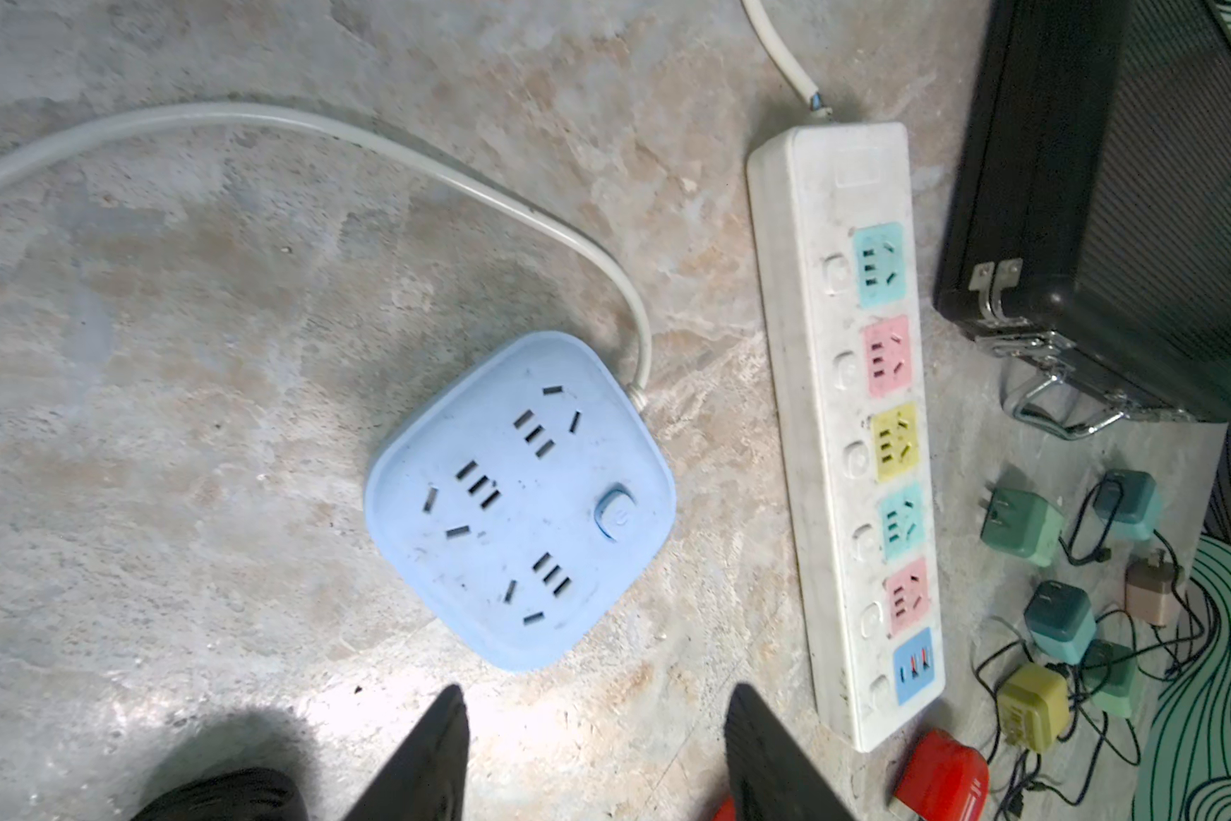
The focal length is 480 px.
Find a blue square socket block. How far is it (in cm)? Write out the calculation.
Location: (1059, 619)
Opposite edges: (1045, 652), (1077, 587)
Size in the image = √((1077 - 1045)² + (652 - 587)²) = 72 px
Real size ≈ 5.3 cm
Distance = focal length × real size / size in the image = 480 × 5.3 / 72 = 35.3 cm
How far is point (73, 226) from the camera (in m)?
0.14
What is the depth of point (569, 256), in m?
0.20
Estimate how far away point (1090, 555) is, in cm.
39.0
